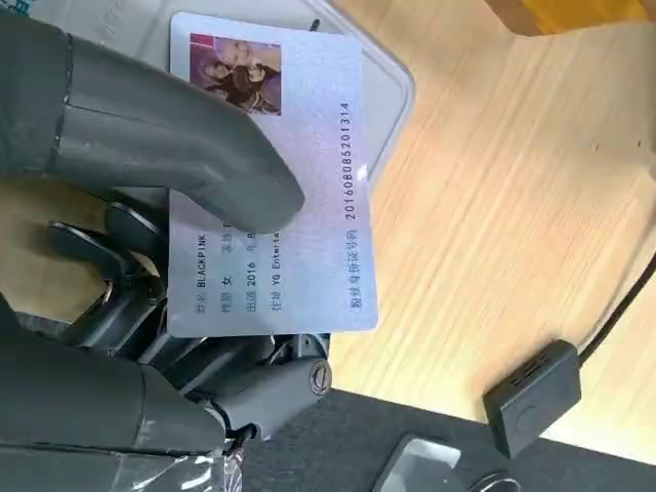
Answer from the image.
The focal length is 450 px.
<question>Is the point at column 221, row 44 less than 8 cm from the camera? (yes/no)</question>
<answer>No.</answer>
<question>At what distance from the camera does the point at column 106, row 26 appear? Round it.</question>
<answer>13 cm.</answer>
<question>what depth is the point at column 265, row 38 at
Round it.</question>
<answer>14 cm.</answer>
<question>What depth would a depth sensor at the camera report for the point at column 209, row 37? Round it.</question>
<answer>14 cm.</answer>
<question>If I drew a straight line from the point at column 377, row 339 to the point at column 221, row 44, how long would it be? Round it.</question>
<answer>16 cm.</answer>
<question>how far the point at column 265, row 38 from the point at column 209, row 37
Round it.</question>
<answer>2 cm.</answer>
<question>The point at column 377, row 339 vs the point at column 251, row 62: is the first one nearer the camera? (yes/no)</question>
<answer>No.</answer>
